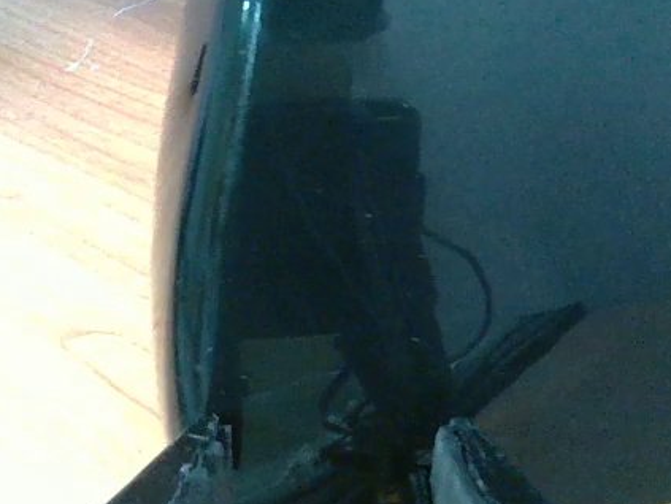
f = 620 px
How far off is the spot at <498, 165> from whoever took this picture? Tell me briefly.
The camera sees the spot at <498, 165> at a depth of 8.7 cm.
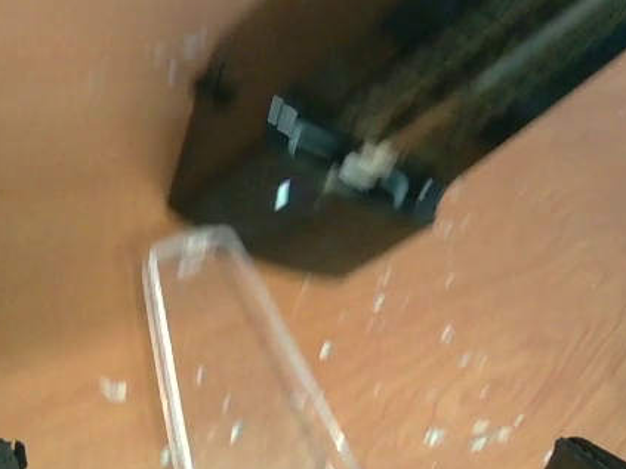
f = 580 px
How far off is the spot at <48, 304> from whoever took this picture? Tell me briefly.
The camera sees the spot at <48, 304> at a depth of 19.8 cm.
